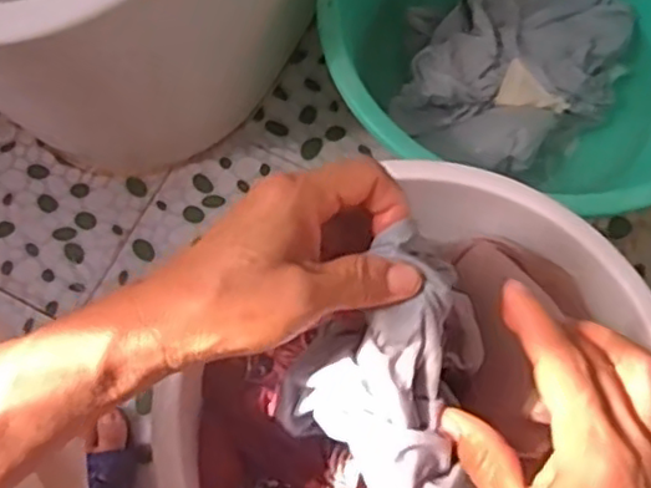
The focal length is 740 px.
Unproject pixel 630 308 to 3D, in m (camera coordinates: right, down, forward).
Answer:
(0.199, 0.040, 0.499)

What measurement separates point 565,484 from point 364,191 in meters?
0.149

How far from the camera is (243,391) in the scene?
0.508 m

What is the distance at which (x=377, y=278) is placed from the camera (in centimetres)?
33.5

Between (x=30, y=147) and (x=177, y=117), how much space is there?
214 mm

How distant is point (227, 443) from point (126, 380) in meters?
0.196

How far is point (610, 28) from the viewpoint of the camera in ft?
2.772

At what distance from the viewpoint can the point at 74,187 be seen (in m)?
0.859

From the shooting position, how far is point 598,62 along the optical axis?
2.770ft

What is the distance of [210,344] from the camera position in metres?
0.315

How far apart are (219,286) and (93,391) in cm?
7.0

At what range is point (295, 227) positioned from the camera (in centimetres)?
31.9

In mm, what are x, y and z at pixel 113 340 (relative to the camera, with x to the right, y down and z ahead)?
(-88, 39, 306)

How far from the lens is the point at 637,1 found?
871mm

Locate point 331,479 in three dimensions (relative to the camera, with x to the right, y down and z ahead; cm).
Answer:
(0.3, 14.7, 48.4)

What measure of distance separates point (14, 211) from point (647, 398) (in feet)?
2.352

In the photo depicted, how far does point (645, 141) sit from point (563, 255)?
1.278 feet

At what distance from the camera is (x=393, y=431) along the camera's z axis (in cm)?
35.4
